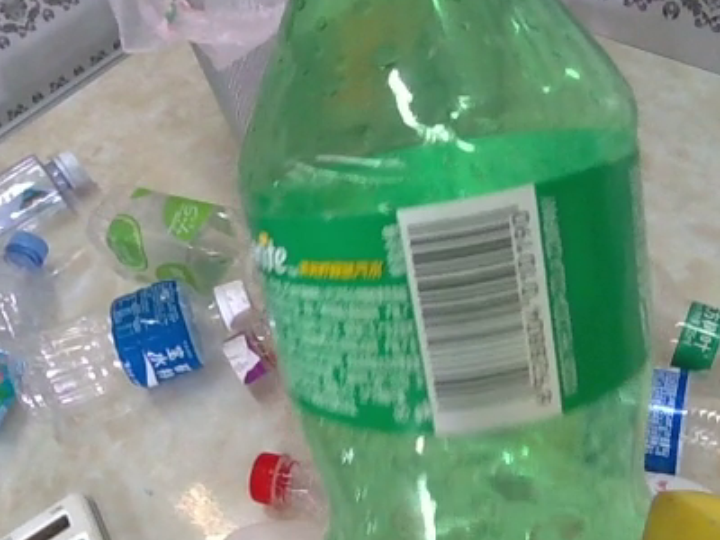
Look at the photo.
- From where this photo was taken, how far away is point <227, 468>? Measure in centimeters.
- The camera is 43.5 centimeters from point <227, 468>.
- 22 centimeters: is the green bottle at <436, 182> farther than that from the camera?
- No
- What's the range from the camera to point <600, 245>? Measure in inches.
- Point <600, 245> sits about 3.8 inches away.
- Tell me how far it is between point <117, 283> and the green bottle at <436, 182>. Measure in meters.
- Close to 0.501 meters.
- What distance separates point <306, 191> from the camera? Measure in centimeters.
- 9.4 centimeters, roughly.
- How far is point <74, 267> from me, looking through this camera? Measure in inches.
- Its depth is about 22.3 inches.
